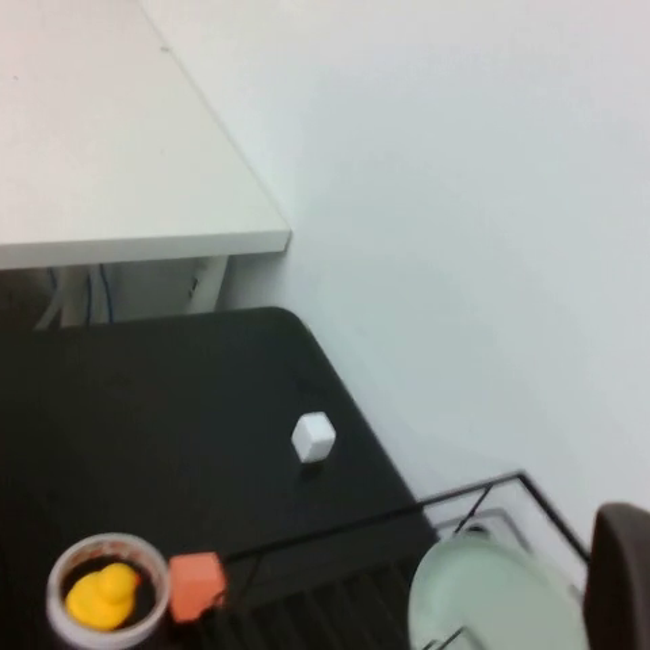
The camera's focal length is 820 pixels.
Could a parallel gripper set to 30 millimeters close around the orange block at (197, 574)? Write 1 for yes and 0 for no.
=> 0
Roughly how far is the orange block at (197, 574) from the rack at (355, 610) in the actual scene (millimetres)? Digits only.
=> 143
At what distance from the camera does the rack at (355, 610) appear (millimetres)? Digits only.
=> 701
